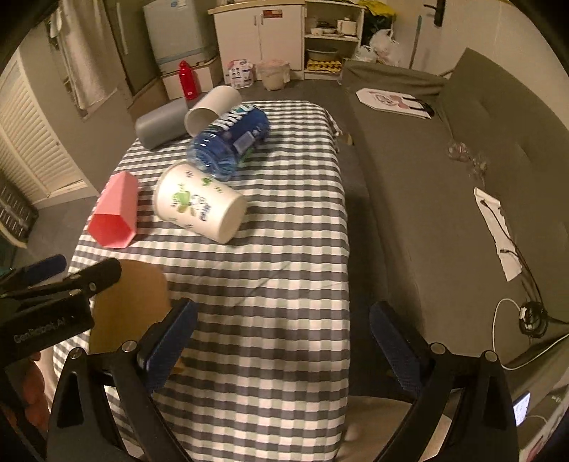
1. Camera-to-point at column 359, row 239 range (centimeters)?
83.2 centimetres
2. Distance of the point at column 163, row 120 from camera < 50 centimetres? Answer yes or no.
yes
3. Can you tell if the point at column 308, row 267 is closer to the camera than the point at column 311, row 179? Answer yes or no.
yes
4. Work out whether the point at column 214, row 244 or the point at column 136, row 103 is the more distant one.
the point at column 136, row 103
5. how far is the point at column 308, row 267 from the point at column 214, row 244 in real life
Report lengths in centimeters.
10.3 centimetres
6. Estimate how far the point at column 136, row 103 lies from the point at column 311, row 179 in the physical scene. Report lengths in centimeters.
175.9 centimetres
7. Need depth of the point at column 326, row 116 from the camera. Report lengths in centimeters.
35.7 centimetres
